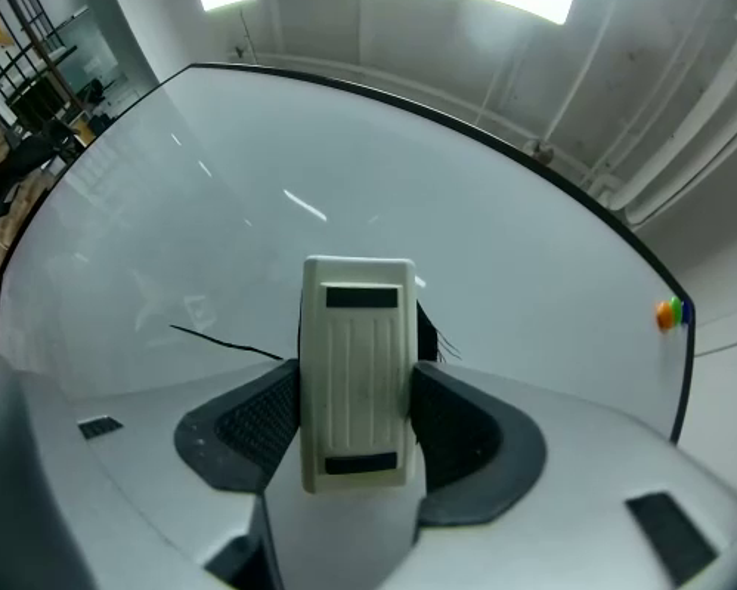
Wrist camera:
**Need to know the nearer one: the spot at pixel x=381, y=114 or the spot at pixel x=347, y=52.**
spot at pixel x=381, y=114

**Depth reading at the spot at pixel x=446, y=55, in inches? No need to be exact.**
48

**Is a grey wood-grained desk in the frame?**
Nope

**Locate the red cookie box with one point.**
No red cookie box in this image

**Could you estimate how far the eraser is from the camera, in inches? No need to be exact.**
4

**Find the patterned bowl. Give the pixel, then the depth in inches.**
Not in frame

